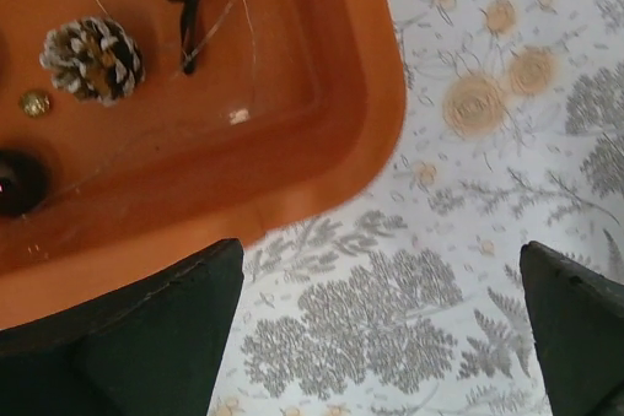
Q1. with the small gold ball stationary, does the gripper need to move left to line up with it?
A1. Yes.

Q2. Judging by the camera view, is the tray at (371,71) farther away than 160mm from the gripper's fingertips, straight-line?
A2. No.

Q3. Which horizontal direction in the frame leads the pine cone to the tray at (371,71)?
A3. Right.

